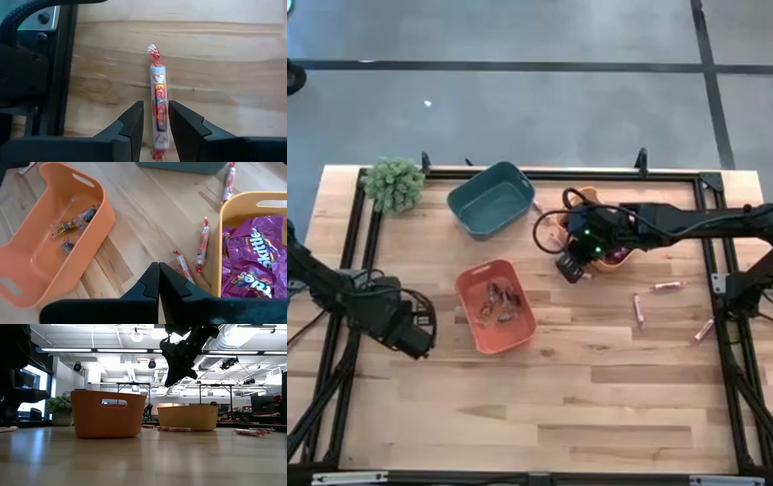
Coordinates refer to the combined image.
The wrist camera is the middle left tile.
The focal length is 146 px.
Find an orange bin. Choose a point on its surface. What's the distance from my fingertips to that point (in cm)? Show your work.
Where the fingertips would meet: at (160, 268), depth ≈ 10.9 cm
Orange bin: at (54, 247), depth ≈ 28.8 cm
Forward = object depth − fingertip depth = 28.8 − 10.9 = 17.9 cm
Right of the fingertips ≈ -19.4 cm
Down from the fingertips ≈ -1.0 cm
Total distance = √(forward² + right² + down²) = √(17.9² + (-19.4)² + (-1.0)²) = 26.4 cm
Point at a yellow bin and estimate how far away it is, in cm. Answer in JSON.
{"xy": [251, 215], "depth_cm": 19.9}
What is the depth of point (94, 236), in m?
0.229
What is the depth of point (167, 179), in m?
0.280
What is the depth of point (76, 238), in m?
0.282
